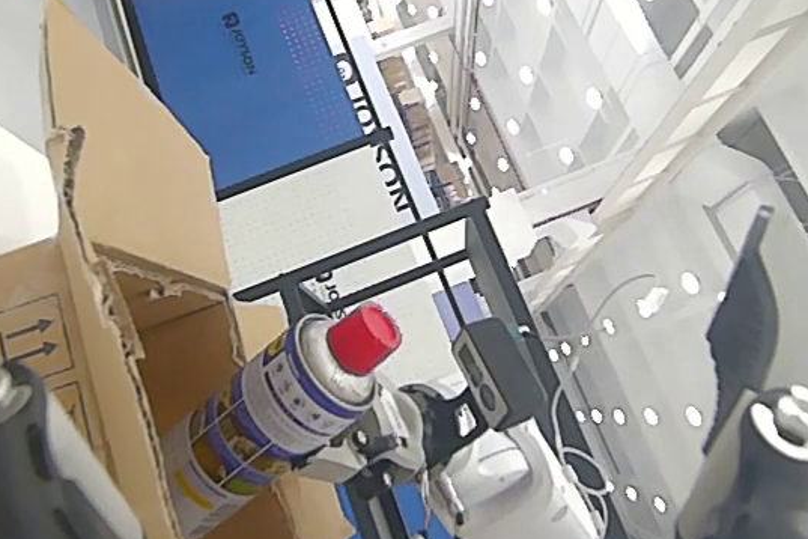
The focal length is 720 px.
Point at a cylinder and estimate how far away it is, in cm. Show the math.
Position in the image: (304, 390)
Endpoints: (241, 367), (307, 453)
Apparent size = √((307 − 241)² + (453 − 367)²) = 108 px
Actual size ≈ 5.9 cm
Depth = focal length × actual size / apparent size = 720 × 5.9 / 108 = 39.3 cm
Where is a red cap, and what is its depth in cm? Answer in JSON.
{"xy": [364, 336], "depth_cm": 38.8}
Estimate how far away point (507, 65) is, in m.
6.340
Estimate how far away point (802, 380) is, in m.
0.086
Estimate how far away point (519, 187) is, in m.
6.409
